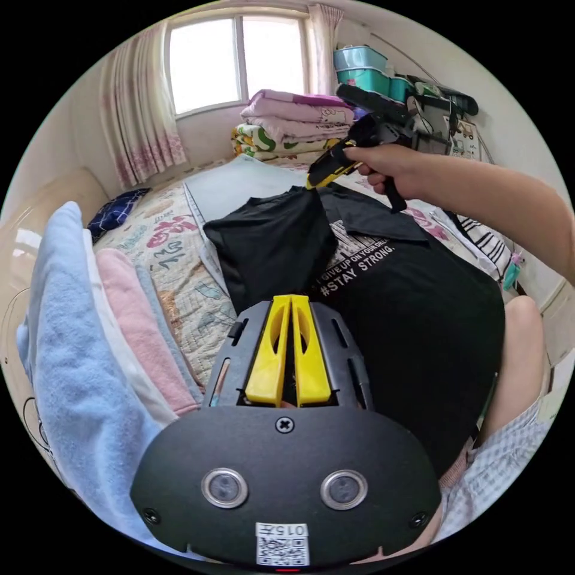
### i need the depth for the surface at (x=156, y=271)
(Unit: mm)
361 millimeters.

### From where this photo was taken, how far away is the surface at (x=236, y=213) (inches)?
17.0 inches.

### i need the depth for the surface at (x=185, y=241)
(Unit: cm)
41.9 centimeters.

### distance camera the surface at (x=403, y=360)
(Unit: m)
0.196 meters.

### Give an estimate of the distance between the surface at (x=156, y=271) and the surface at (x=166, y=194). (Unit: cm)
79.0 centimeters.

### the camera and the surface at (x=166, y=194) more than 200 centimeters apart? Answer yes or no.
No.

